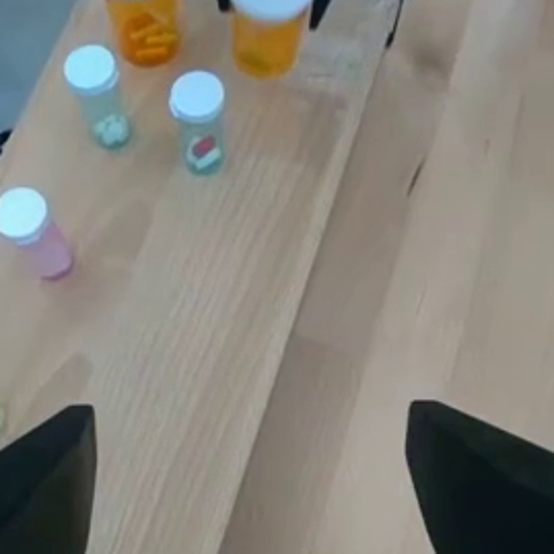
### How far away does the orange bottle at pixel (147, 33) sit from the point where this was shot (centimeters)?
38.7cm

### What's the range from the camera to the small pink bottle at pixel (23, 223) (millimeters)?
315mm

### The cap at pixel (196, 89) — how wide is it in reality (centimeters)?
2.6cm

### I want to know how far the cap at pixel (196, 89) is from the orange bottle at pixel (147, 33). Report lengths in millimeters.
82mm

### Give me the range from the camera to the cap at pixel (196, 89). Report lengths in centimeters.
33.2cm

